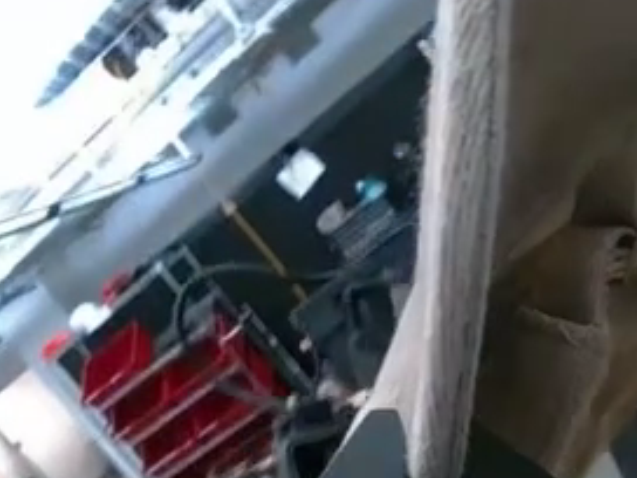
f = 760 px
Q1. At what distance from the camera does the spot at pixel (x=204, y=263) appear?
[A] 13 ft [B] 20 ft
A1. B

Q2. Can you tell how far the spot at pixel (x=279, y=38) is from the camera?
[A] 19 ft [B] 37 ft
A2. A

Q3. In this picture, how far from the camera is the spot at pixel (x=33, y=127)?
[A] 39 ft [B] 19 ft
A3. B

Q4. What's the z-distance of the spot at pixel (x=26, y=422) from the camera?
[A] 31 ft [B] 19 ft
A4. B

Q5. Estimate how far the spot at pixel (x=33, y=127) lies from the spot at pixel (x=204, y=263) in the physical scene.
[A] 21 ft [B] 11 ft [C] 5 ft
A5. C

